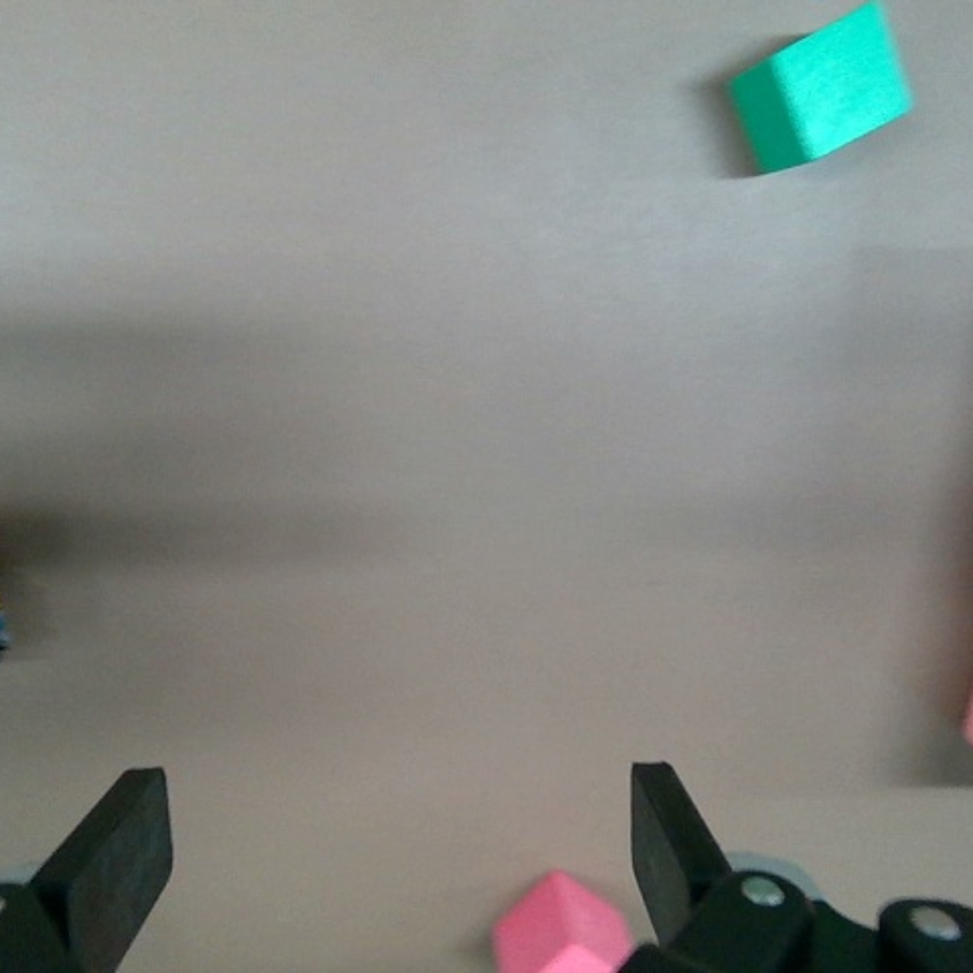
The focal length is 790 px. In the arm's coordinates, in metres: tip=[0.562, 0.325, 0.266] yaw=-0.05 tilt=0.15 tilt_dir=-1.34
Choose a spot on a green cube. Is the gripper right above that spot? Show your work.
Green cube: at (828, 90)
Going straight down, the gripper lands at: (405, 471)
Gap right in the image ~ 0.187 m
Gap up in the image ~ 0.178 m
Image right, in the arm's axes = (cos(yaw), sin(yaw)) = (cos(-0.05), sin(-0.05)) = (0.999, -0.050)
Image up, in the arm's axes = (-sin(yaw), cos(yaw)) = (0.050, 0.999)
Move = gap right * image right + gap up * image up = 0.187 * (0.999, -0.050) + 0.178 * (0.050, 0.999) = (0.196, 0.168) m
New position = tip + move = (0.562, 0.325) + (0.196, 0.168) = (0.758, 0.493) m
Distance to move = sqrt(0.196**2 + 0.168**2) = 0.258 m
Lined up (within 0.02 m)? 0.258 >= 0.02, so no
